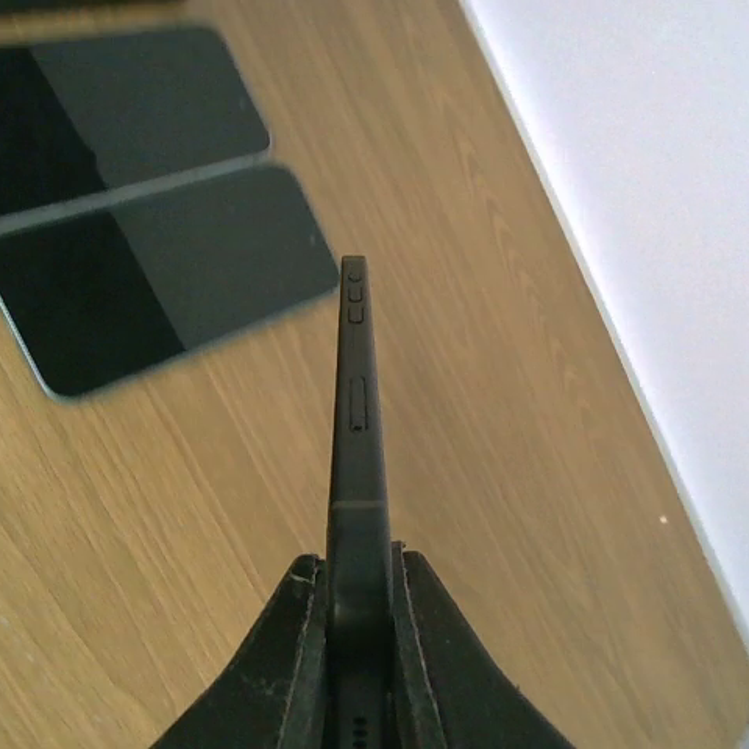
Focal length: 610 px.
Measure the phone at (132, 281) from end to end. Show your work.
Real size ~ 14.2 cm
Endpoints: (13, 326), (312, 215)
Size in the image = sqrt((312 - 13)**2 + (326 - 215)**2) = 319 px
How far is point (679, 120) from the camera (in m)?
0.38
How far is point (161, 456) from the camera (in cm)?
25.1
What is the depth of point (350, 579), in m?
0.08
